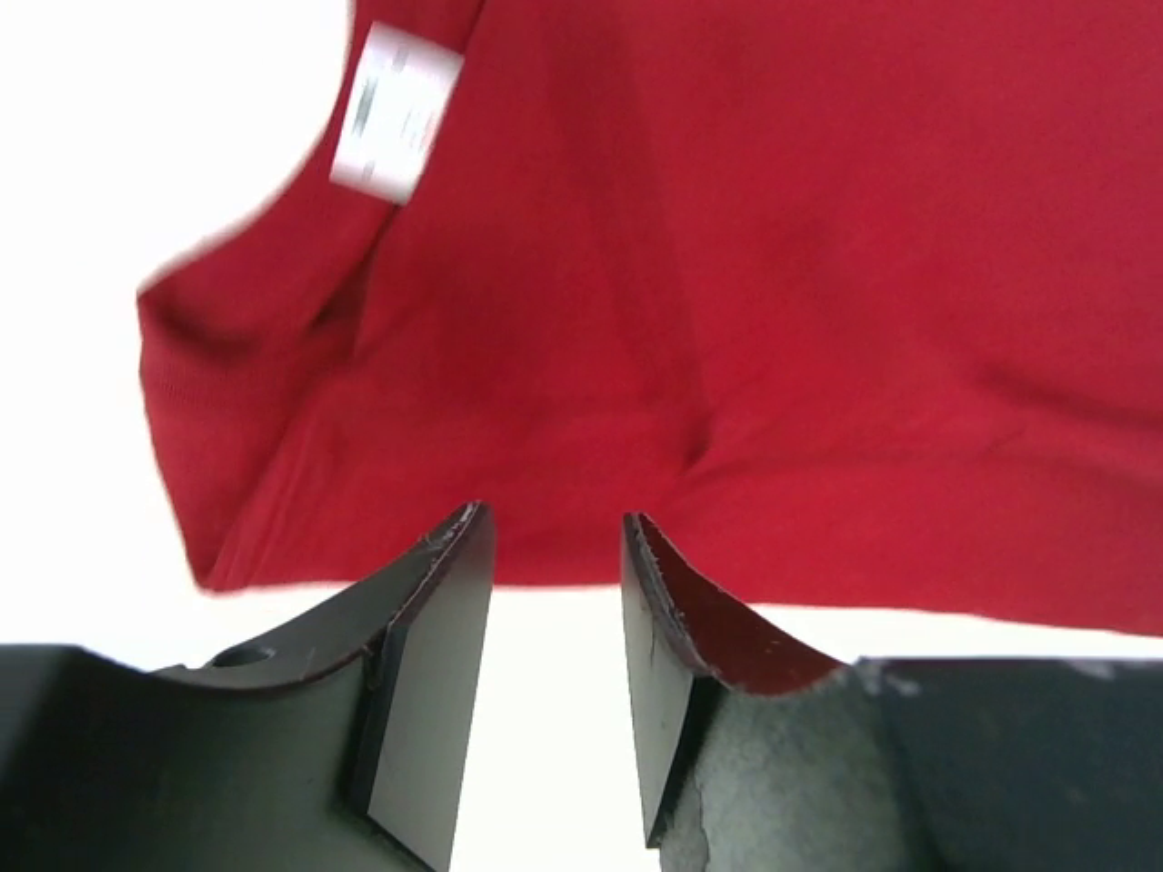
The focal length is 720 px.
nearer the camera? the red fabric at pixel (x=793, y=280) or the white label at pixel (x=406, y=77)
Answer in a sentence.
The white label is closest.
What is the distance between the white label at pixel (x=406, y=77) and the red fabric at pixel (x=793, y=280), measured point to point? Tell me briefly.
About 11.4 cm, straight-line.
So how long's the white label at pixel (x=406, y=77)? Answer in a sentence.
It measures roughly 3.5 cm.
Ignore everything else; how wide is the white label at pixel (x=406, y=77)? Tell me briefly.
About 2.0 cm, judging by the image.
